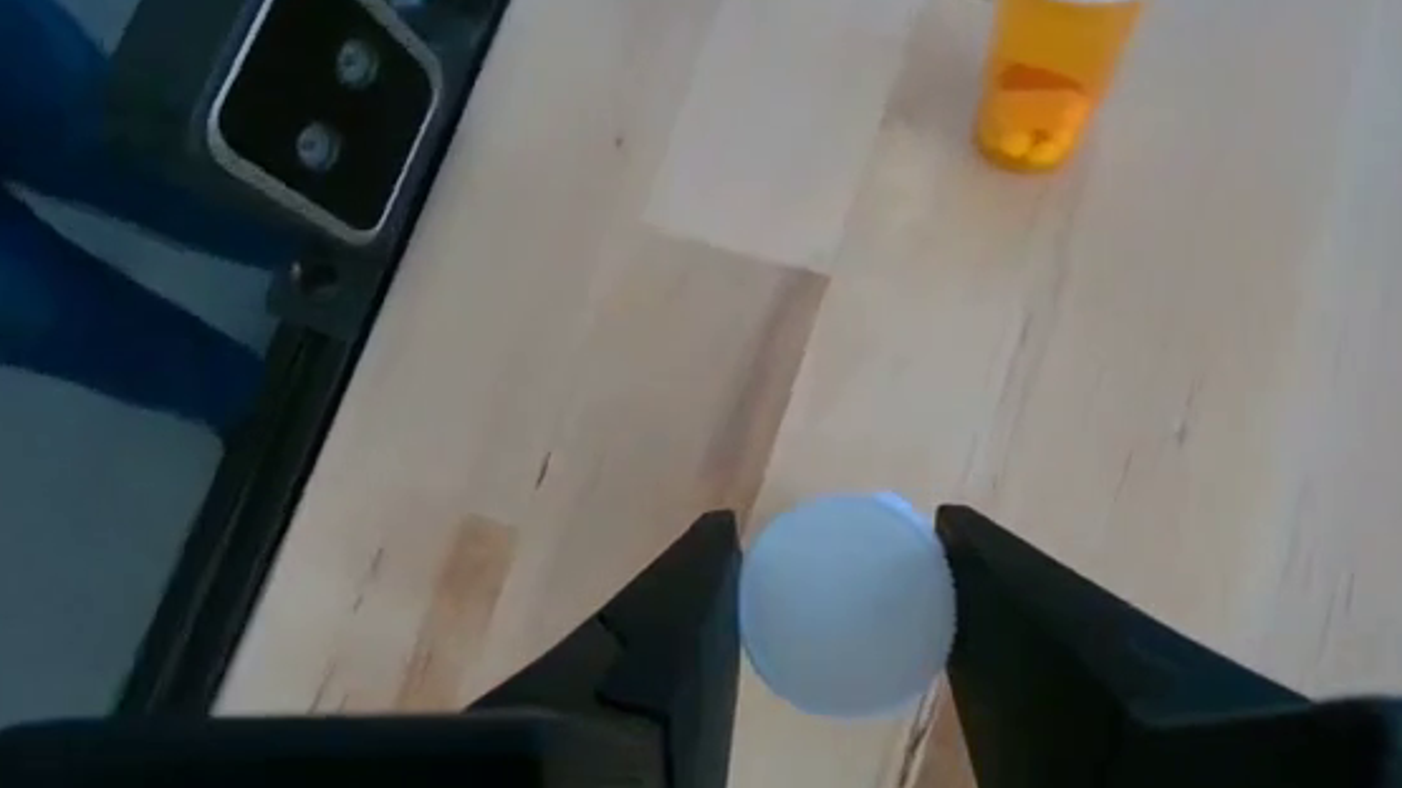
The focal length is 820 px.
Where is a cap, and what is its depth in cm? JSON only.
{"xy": [847, 577], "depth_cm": 9.4}
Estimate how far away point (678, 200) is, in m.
0.170
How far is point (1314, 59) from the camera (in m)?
0.161
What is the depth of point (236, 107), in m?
0.134
